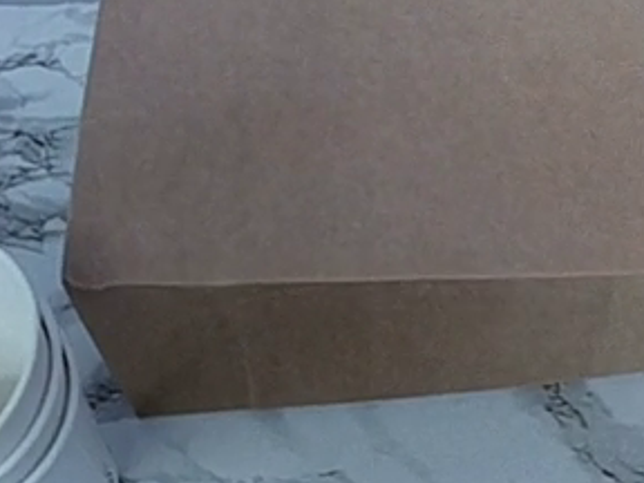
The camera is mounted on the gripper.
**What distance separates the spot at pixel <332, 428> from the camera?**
13.5 inches

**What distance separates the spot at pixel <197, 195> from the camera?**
10.9 inches

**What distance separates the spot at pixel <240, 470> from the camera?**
13.0 inches

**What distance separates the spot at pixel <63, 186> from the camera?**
16.9 inches

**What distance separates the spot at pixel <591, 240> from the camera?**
10.9 inches

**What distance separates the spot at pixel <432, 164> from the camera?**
11.5 inches

